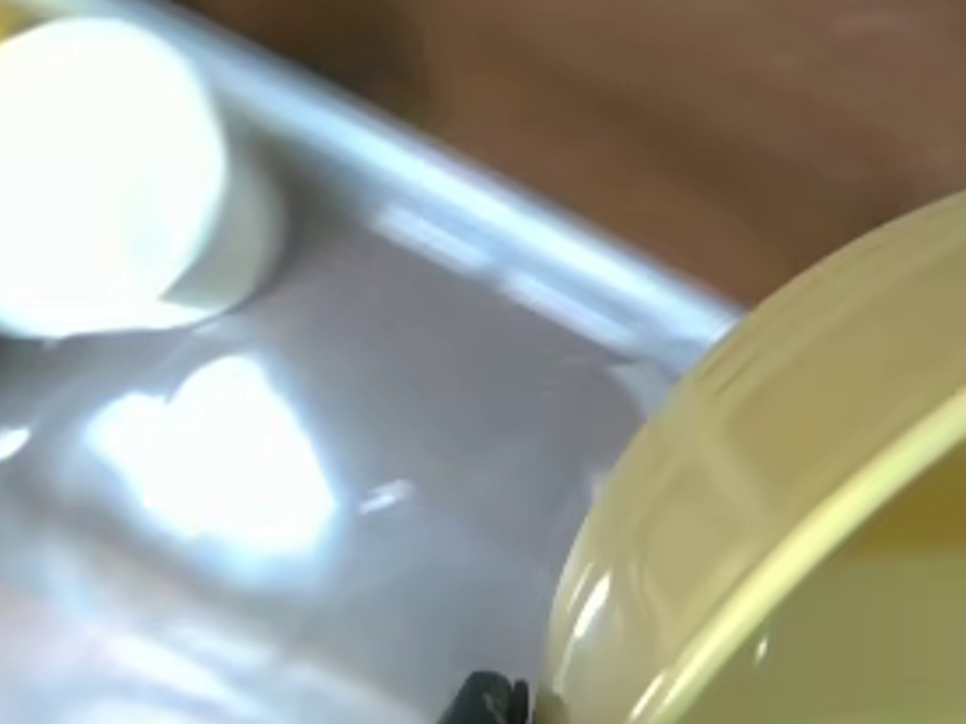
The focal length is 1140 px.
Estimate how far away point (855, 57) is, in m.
0.349
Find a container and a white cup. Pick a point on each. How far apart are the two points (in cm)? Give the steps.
Container: at (134, 599), depth ~ 36.4 cm
White cup: at (96, 218), depth ~ 27.8 cm
Offset across the image ~ 11.5 cm
Depth offset = 36.4 - 27.8 = 8.6 cm
Total distance = sqrt(offset across the image**2 + depth offset**2) = sqrt(11.5**2 + 8.6**2) = 14.4 cm
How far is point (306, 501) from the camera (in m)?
0.360
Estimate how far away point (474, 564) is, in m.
0.355
